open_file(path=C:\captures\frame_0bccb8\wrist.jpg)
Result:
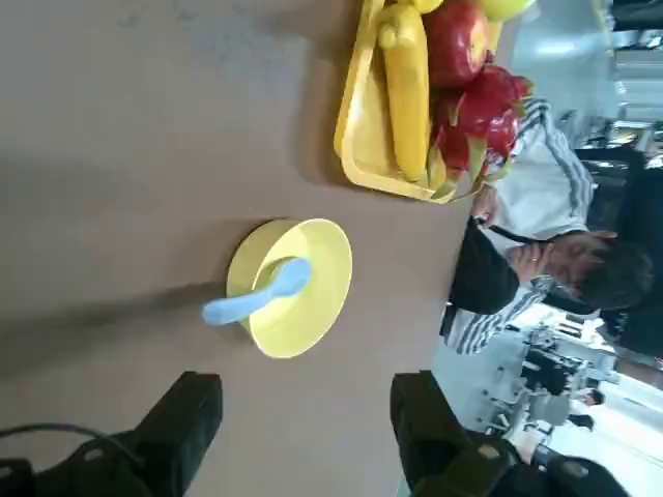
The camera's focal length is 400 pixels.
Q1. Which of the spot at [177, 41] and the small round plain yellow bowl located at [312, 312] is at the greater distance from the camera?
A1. the small round plain yellow bowl located at [312, 312]

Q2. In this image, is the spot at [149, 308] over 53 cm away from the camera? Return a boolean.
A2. false

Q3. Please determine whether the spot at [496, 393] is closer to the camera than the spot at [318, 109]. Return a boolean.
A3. false

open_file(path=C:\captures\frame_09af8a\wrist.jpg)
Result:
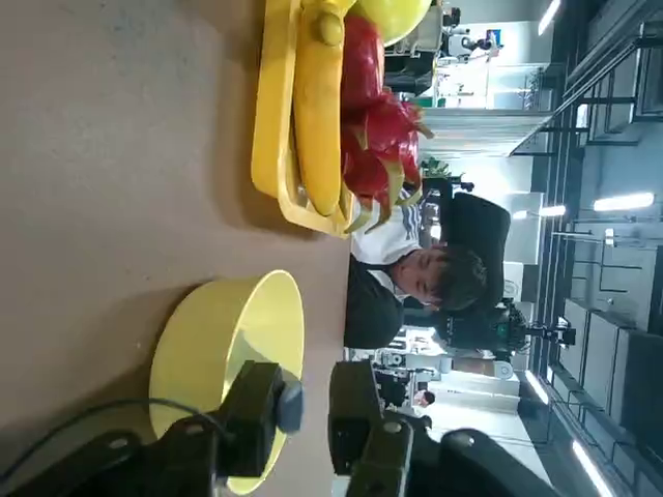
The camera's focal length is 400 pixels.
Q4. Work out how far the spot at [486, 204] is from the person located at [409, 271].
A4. approx. 33.8 cm

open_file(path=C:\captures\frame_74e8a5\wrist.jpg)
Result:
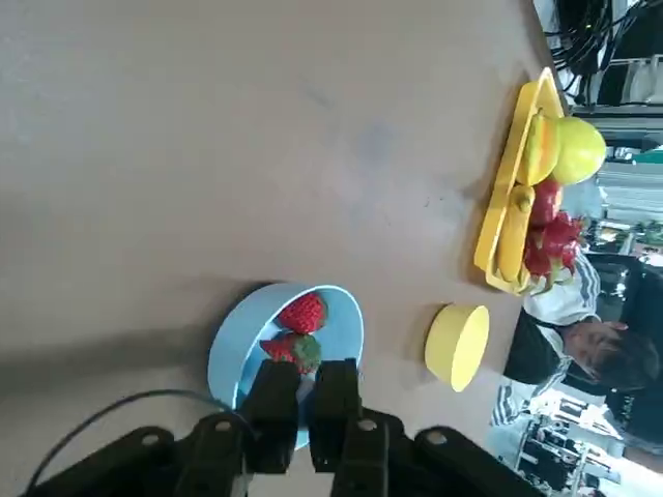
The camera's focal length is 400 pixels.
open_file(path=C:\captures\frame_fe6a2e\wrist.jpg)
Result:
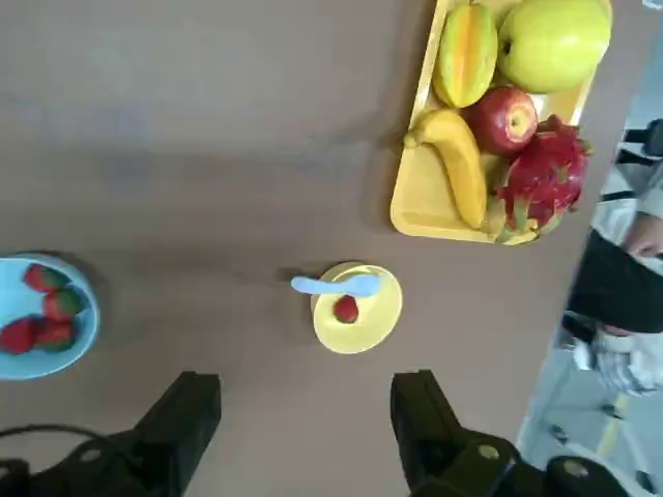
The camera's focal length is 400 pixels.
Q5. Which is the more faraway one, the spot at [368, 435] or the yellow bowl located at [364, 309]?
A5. the spot at [368, 435]

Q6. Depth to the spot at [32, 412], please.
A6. approx. 42.5 cm

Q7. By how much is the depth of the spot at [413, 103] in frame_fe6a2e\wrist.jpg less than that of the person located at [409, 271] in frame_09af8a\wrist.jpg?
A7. 64.2 cm

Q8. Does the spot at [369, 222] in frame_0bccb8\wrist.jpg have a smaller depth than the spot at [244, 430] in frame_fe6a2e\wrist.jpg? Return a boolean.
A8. true

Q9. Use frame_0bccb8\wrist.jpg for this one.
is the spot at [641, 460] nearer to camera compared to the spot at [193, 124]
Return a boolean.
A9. false

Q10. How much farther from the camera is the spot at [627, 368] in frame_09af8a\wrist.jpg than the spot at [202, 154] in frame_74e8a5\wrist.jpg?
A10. 448.9 cm

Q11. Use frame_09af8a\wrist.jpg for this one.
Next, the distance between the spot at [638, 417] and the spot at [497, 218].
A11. approx. 487.5 cm

